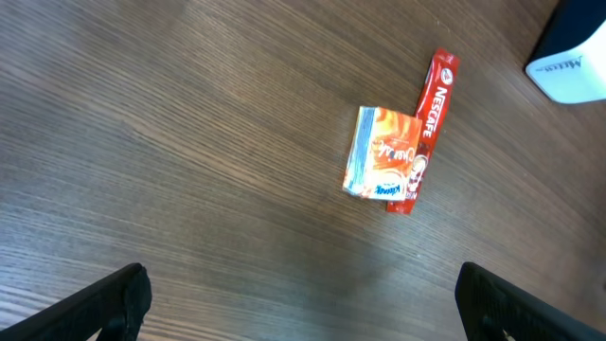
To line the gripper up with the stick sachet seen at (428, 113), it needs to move 11.6 cm to the right.
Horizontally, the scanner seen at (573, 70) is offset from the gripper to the right.
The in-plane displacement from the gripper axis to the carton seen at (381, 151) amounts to 6.3 cm to the right and 2.2 cm down.
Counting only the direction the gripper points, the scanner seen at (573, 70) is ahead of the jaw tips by 24.5 cm.
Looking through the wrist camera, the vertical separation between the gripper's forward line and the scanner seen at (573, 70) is 2.9 cm up.
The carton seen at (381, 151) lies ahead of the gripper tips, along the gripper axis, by 15.9 cm.
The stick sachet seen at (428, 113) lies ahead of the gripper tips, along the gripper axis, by 20.9 cm.
